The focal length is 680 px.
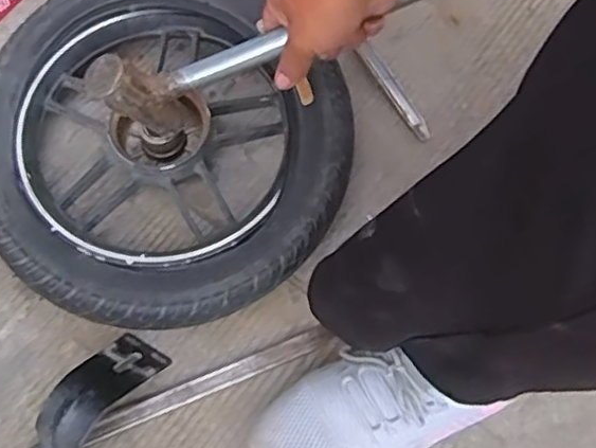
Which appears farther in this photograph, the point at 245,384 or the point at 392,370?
the point at 245,384

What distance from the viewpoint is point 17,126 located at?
2.054ft

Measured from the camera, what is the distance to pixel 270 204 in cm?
61.4

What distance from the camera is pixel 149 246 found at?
0.668m

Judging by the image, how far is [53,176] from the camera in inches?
27.13

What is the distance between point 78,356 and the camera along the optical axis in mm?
622

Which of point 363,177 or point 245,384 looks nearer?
point 245,384

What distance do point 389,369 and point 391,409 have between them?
0.035 m

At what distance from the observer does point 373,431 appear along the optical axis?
22.00 inches

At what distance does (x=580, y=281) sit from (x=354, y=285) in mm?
180

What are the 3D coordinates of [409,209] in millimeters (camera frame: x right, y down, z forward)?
(54, -7, 341)

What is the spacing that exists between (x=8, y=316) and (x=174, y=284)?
7.15 inches

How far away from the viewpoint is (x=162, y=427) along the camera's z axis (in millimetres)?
606

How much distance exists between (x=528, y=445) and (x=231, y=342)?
270 mm

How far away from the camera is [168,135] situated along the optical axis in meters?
0.622

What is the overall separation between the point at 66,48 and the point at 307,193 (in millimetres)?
290

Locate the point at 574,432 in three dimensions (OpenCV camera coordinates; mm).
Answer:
(236, 179, 619)

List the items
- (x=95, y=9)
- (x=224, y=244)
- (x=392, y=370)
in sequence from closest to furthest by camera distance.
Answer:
(x=392, y=370)
(x=224, y=244)
(x=95, y=9)

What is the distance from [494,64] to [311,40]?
35.8 cm

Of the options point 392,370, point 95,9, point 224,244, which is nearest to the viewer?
point 392,370

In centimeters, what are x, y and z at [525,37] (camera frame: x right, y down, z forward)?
(25.1, -20.7, 77.4)

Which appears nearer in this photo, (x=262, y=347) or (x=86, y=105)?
(x=262, y=347)

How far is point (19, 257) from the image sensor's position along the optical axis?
0.589 metres
